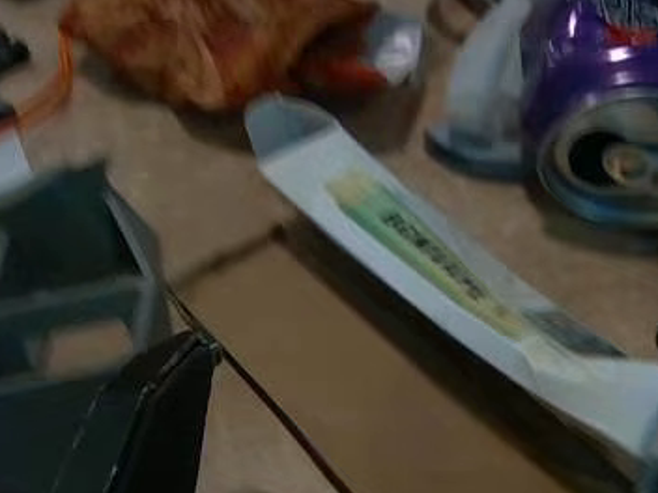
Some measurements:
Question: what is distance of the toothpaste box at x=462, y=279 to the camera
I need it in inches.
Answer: 7.4 inches

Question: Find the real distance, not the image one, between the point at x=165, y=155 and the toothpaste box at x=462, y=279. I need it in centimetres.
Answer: 14.0 centimetres

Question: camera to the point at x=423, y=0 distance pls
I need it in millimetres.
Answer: 350 millimetres

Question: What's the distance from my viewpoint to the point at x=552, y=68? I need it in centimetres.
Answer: 22.2 centimetres

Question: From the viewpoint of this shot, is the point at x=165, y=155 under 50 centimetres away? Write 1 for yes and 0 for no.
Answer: 1

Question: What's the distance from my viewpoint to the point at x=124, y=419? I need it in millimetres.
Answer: 78 millimetres

